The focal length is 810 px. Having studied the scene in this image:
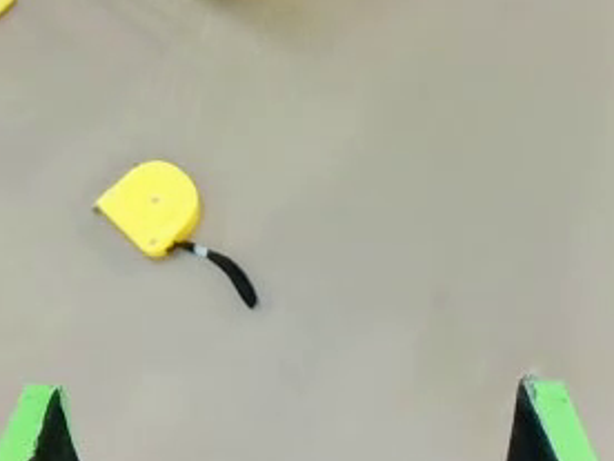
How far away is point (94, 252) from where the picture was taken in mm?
545

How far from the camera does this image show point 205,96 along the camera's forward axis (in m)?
0.58

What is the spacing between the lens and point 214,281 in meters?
0.54

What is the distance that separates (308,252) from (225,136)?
0.10m

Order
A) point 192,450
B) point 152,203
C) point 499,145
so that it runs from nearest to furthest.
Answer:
point 192,450, point 152,203, point 499,145

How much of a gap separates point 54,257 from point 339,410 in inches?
8.70

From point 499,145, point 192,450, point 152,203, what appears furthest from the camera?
point 499,145

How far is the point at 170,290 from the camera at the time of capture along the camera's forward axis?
535 millimetres

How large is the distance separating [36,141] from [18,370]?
0.17m

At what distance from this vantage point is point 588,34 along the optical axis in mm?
599

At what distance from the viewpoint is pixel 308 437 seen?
19.71 inches

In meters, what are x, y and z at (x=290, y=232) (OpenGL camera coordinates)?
(-0.011, -0.002, -0.548)

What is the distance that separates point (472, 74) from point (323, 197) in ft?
0.49

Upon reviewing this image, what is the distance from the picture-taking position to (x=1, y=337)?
52.5cm

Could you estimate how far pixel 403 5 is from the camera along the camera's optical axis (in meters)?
0.61

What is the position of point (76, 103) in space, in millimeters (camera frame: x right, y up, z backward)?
(-174, 94, -586)

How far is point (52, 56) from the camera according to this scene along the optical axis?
601 mm

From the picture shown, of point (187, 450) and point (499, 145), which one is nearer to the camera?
point (187, 450)

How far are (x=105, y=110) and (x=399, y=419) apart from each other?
306mm

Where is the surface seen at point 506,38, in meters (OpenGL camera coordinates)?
(0.154, 0.146, -0.598)

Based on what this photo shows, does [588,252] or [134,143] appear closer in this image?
[588,252]

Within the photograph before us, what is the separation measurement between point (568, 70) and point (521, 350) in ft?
0.72
